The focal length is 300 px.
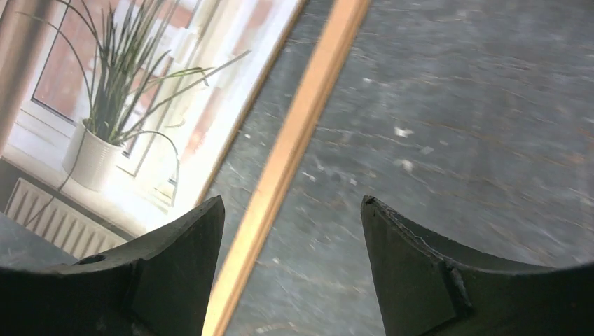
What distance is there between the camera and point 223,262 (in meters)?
0.25

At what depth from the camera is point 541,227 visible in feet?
0.72

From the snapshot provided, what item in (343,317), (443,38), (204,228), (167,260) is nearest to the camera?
(167,260)

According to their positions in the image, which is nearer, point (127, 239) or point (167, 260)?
point (167, 260)

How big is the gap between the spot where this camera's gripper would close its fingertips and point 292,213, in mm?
93

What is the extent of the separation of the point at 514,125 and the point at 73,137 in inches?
13.63

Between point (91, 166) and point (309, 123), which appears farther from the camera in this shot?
point (91, 166)

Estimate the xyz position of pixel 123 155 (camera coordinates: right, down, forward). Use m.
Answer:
(-0.142, -0.011, 0.250)

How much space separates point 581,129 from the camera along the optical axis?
0.688ft

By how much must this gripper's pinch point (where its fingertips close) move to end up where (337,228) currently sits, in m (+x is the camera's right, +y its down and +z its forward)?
(0.034, 0.030, 0.088)

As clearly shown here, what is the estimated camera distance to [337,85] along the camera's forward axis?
227 mm

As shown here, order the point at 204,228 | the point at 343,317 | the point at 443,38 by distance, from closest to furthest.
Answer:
the point at 204,228 → the point at 443,38 → the point at 343,317

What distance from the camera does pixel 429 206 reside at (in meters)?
0.23

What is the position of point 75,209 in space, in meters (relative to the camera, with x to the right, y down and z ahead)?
(-0.191, 0.035, 0.261)

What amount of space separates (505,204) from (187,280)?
0.23m

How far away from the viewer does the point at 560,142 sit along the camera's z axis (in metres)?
0.21

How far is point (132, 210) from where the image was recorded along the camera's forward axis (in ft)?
0.83

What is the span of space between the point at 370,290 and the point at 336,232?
54mm

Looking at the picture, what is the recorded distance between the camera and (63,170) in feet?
0.85

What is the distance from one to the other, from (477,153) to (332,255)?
13.2cm

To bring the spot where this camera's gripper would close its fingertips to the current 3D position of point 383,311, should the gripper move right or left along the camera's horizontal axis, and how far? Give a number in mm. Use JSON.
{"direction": "right", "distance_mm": 35}

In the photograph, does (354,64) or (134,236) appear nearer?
(354,64)

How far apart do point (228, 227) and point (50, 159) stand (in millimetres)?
167

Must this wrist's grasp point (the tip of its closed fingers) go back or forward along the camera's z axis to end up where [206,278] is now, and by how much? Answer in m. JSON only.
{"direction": "back", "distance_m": 0.030}

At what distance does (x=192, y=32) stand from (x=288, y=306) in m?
0.23

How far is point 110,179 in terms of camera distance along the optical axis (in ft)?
0.83

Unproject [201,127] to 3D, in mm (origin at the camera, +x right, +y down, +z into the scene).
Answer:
(-74, -33, 239)
